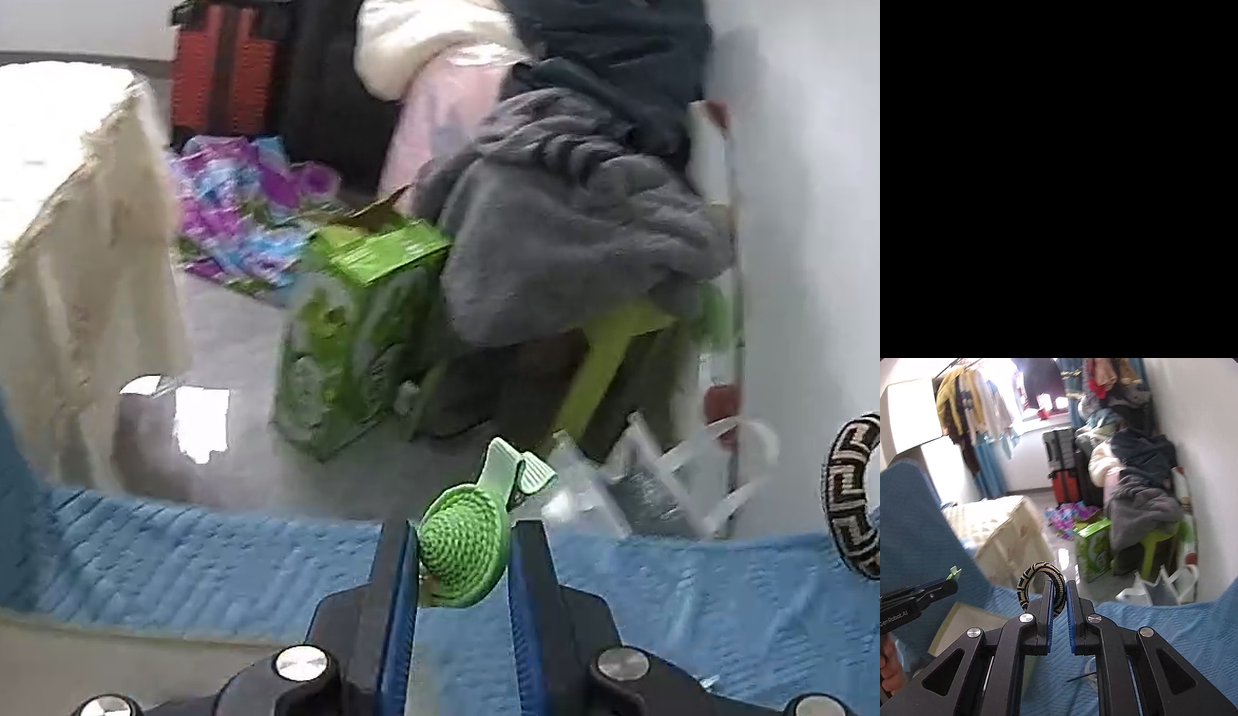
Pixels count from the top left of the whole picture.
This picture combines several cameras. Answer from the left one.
[request] From where this photo was taken, how far away is the spot at pixel (751, 589)? Answer in a sentence.
[reply] It's about 49.9 centimeters away.
[request] Does the green crocheted hair clip near (467, 535) appear deeper in the image than the blue quilted bedspread near (792, 645)? (yes/no)
[reply] no
[request] distance between the spot at pixel (447, 46) and the blue quilted bedspread near (792, 645)? Tell me briefly.
[reply] About 97.6 centimeters.
